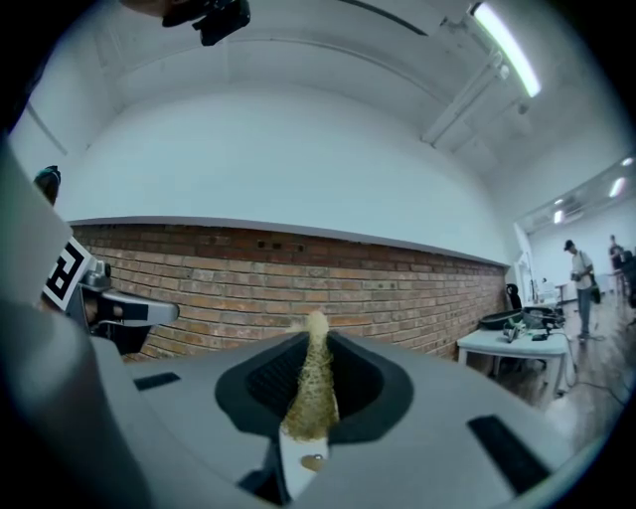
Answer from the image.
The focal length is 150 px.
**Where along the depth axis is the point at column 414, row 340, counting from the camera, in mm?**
That's 767 mm.

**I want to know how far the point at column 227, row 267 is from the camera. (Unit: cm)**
About 62.9 cm.

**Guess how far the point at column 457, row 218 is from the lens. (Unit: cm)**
I'd say 99.4 cm.

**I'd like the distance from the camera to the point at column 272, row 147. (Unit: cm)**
Maybe 70.3 cm.

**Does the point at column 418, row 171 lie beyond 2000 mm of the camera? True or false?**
false

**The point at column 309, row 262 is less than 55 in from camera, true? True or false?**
true

